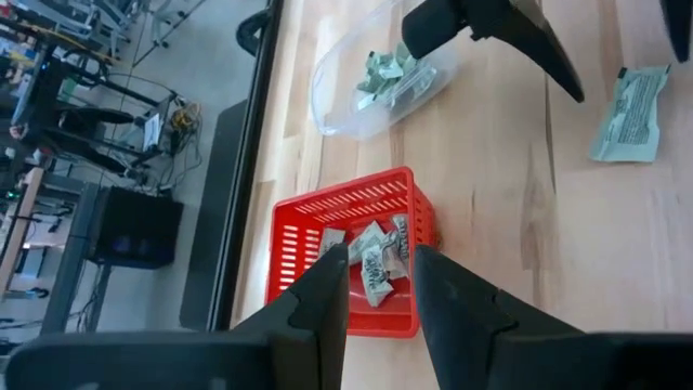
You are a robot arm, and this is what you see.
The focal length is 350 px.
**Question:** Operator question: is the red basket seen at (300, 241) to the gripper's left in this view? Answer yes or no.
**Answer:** Yes.

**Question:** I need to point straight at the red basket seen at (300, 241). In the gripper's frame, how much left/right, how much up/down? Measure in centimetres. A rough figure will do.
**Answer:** Left 6 centimetres / down 10 centimetres.

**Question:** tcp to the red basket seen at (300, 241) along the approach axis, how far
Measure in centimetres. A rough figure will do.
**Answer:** Approximately 21 centimetres.

